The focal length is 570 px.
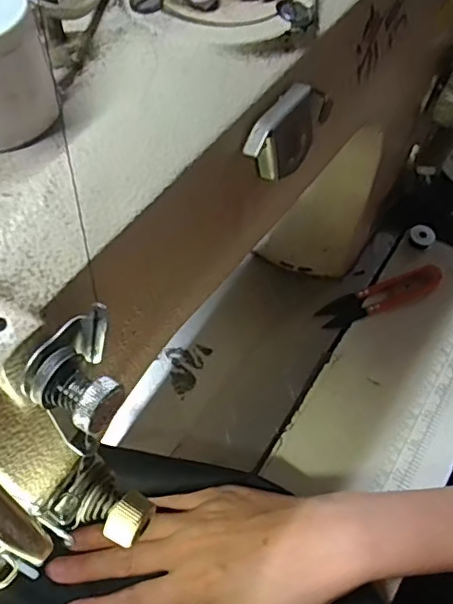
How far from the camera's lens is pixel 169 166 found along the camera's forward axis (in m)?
0.176

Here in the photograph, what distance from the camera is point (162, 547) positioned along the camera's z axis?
0.980 ft

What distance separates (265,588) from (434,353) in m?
0.230

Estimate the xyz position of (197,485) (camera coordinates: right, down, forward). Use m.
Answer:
(-0.017, 0.110, 0.324)

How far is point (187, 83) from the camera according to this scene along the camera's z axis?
192 mm

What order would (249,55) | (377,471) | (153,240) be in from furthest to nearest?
(377,471), (249,55), (153,240)

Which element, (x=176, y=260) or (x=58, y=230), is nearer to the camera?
(x=58, y=230)

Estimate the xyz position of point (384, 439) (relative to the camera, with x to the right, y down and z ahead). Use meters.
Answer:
(0.108, 0.095, 0.378)

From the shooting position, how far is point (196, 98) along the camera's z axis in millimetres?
190

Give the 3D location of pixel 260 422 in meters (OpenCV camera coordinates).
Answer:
(0.023, 0.084, 0.379)

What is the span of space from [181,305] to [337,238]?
9.46 inches

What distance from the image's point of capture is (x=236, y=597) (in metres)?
0.270

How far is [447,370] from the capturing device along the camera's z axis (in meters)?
0.414

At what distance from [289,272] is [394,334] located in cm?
9.6

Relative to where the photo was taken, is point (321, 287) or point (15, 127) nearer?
point (15, 127)

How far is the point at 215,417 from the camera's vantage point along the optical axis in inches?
14.99

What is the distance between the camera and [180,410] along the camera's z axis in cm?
38.1

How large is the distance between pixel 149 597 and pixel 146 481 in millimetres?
65

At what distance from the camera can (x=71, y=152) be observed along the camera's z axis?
169 millimetres

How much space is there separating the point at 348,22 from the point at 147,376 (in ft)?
0.798

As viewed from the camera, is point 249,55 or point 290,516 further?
point 290,516

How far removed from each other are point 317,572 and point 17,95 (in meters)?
0.239

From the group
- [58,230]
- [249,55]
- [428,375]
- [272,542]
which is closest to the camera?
[58,230]
